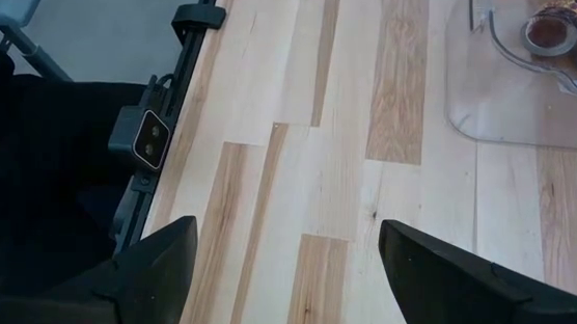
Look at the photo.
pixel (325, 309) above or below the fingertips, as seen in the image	below
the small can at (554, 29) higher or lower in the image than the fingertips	higher
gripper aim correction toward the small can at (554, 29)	23.7cm right, then 7.2cm up
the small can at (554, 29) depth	28.0cm
